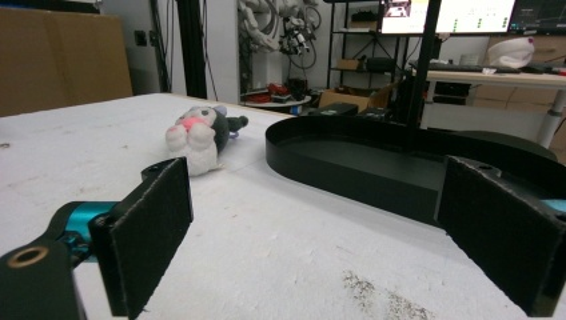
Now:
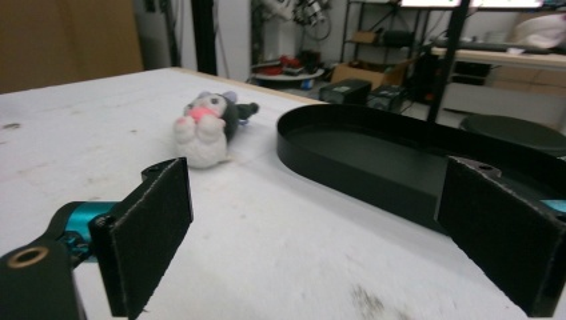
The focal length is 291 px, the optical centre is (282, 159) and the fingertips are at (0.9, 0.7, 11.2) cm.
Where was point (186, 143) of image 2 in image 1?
[177, 150]
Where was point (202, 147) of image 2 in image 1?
[194, 153]
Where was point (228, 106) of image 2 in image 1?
[219, 117]
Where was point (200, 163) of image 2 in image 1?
[192, 169]
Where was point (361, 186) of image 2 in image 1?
[349, 184]
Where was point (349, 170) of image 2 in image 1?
[336, 169]
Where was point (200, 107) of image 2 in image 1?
[191, 117]
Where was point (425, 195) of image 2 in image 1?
[414, 190]
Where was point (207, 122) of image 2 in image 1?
[198, 129]
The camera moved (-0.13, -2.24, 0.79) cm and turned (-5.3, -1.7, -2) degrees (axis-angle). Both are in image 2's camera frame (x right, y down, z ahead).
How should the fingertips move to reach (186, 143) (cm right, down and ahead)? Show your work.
Match in image 1: (177, 150)
Lens distortion: small
Corrected for the turn = (177, 150) rotated by (5.3, 1.7, 2) degrees = (187, 120)
Shift in y = 120 - 143 = -23 px
Pixels from centre = 120 - 159 = -39 px
Depth = (focal length * move down - pixels from centre * move ahead) / shift = (291 * (-2.24) - (-39) * 0.79) / (-23) = (-651.84 - (-30.81)) / (-23) = -621.03 / (-23) = 27.0 cm
Right of the camera = (x - centre x) * depth / focal length = (186 - 282) * 27.0 / 291 = -8.9 cm
Down from the camera = (y - centre y) * depth / focal length = (143 - 159) * 27.0 / 291 = -1.5 cm
From the fingertips = (right, down, depth) - fingertips = (-8.9, -1.5, 27.0) - (0.9, 0.7, 11.2) = (-9.8, -2.2, 15.8) cm
Between the fingers? no
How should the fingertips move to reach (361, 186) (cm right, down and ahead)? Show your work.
Match in image 1: (349, 184)
Lens distortion: small
Corrected for the turn = (349, 184) rotated by (5.3, 1.7, 2) degrees = (357, 160)
Shift in y = 160 - 186 = -26 px
Pixels from centre = 160 - 159 = 1 px
Depth = (focal length * move down - pixels from centre * move ahead) / shift = (291 * (-2.24) - 1 * 0.79) / (-26) = (-651.84 - 0.79) / (-26) = -652.63 / (-26) = 25.1 cm
Right of the camera = (x - centre x) * depth / focal length = (361 - 282) * 25.1 / 291 = 6.8 cm
Down from the camera = (y - centre y) * depth / focal length = (186 - 159) * 25.1 / 291 = 2.3 cm
From the fingertips = (right, down, depth) - fingertips = (6.8, 2.3, 25.1) - (0.9, 0.7, 11.2) = (5.9, 1.6, 13.9) cm
Between the fingers? no
